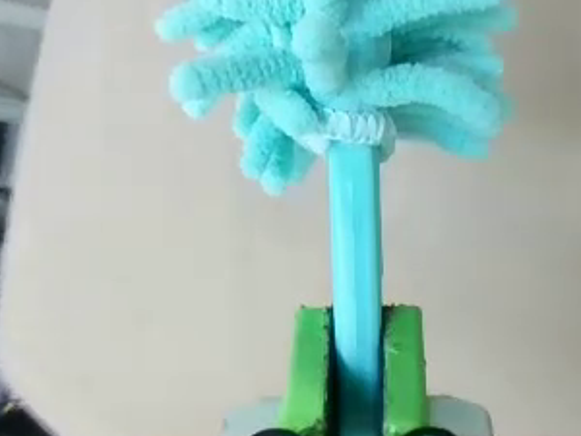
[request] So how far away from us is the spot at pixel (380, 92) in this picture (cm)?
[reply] 12.1
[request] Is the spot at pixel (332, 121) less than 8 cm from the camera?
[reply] no
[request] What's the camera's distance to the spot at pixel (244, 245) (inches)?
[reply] 17.2
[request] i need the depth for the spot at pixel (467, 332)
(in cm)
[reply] 34.6
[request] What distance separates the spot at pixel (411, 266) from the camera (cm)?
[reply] 36.5
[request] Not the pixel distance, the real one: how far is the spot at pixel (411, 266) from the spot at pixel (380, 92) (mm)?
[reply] 253
